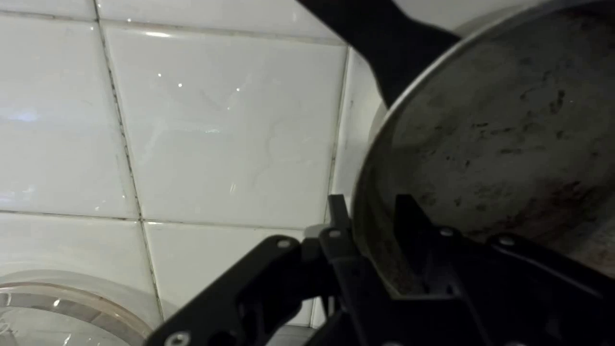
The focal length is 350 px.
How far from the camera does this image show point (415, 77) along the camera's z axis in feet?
0.389

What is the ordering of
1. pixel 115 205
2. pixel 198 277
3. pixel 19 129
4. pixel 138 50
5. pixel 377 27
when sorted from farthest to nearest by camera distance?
pixel 198 277 → pixel 115 205 → pixel 19 129 → pixel 138 50 → pixel 377 27

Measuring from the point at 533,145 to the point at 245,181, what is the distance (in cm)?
15.4

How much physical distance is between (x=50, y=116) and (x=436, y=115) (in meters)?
0.194

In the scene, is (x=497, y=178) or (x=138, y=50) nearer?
(x=138, y=50)

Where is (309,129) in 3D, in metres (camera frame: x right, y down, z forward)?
(0.000, -0.024, 0.185)

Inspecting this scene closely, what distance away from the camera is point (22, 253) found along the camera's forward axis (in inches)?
9.04

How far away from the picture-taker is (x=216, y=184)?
0.203 metres

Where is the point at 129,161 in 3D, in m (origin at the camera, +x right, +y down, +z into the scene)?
(-0.099, -0.007, 0.194)

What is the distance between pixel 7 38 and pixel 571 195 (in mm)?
293

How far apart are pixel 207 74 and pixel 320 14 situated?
0.256 ft

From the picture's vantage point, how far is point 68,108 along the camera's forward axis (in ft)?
0.580

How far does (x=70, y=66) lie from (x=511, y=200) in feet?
0.780

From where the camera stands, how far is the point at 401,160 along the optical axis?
187 millimetres

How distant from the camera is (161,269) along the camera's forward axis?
239mm

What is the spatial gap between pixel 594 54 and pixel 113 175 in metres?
0.247

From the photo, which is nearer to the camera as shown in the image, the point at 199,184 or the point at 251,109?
the point at 251,109

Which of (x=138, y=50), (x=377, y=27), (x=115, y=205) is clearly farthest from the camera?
(x=115, y=205)

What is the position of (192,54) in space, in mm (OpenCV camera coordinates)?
(-54, -56, 164)

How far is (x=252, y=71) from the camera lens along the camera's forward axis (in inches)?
6.63

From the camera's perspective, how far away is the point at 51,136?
18.5cm

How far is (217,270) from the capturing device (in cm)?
24.1

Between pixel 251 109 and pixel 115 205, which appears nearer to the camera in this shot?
pixel 251 109
